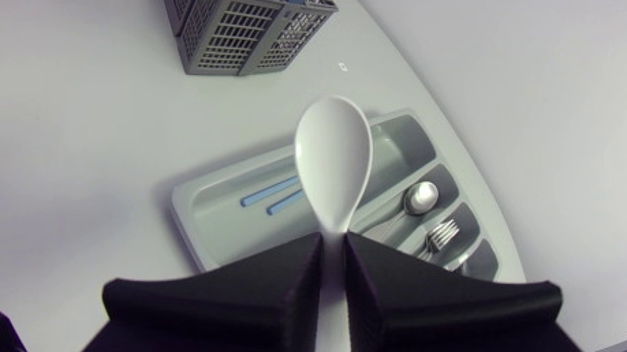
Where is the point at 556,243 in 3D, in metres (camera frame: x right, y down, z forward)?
(0.568, 0.172, 0.557)

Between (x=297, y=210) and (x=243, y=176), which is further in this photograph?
(x=297, y=210)

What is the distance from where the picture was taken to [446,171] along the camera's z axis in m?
0.417

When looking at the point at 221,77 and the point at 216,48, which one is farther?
the point at 221,77

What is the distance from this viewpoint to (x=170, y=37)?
31.4cm

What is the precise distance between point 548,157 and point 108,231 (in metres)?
0.743

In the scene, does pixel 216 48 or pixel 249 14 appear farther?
pixel 216 48

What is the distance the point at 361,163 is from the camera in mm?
103

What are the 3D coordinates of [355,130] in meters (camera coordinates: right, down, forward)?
(0.014, -0.015, 0.103)

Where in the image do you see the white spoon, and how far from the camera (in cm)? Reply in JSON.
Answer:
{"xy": [332, 161], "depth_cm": 10.4}

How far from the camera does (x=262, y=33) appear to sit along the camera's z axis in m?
0.291

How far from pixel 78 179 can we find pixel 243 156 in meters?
0.164

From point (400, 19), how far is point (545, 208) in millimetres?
567

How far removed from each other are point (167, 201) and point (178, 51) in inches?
7.16

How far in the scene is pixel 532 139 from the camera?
1.789 feet

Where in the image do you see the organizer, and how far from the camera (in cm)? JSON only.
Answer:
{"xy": [190, 217], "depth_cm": 21.5}

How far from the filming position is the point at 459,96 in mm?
631

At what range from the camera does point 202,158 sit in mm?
278

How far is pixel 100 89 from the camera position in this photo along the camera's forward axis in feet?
0.786
